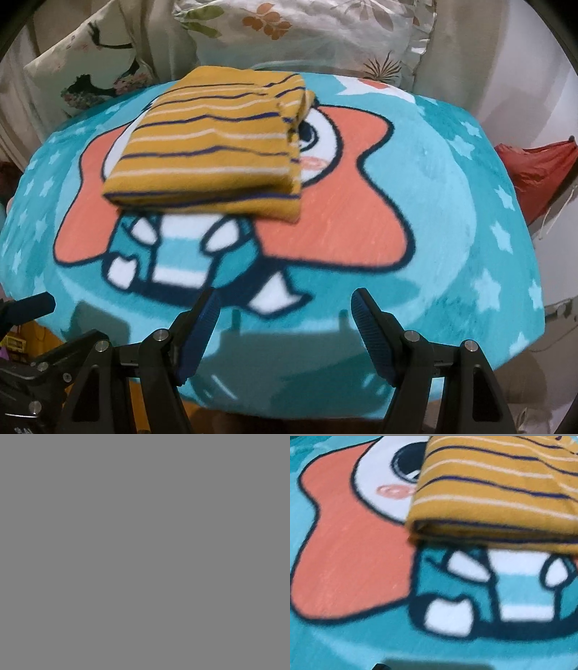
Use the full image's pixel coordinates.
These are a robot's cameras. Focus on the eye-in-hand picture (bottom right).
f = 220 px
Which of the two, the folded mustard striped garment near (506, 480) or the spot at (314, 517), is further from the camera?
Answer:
The spot at (314, 517).
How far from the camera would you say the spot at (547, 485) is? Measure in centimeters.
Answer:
17.9 cm.
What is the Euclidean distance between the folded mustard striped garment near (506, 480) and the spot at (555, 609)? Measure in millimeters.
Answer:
124 mm.
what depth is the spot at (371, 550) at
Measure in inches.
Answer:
8.0 in.
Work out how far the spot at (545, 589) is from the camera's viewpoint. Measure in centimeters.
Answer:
17.9 cm.
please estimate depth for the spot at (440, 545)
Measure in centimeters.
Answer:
20.3 cm.
